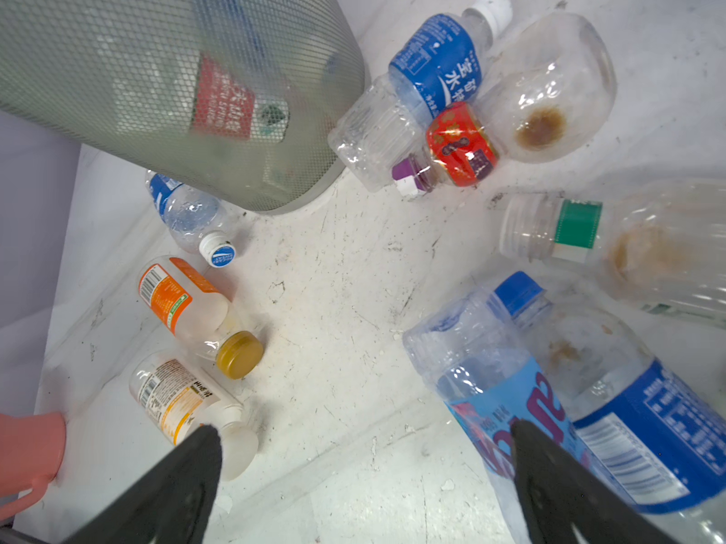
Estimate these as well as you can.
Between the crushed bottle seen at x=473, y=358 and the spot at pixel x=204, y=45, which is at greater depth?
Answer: the spot at pixel x=204, y=45
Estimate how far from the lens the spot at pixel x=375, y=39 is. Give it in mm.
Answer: about 323 mm
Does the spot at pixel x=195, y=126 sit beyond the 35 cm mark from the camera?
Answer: nope
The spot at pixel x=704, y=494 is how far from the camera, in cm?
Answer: about 12.3 cm
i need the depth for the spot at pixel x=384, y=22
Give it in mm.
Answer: about 321 mm
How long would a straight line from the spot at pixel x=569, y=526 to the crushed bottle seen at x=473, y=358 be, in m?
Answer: about 0.069 m
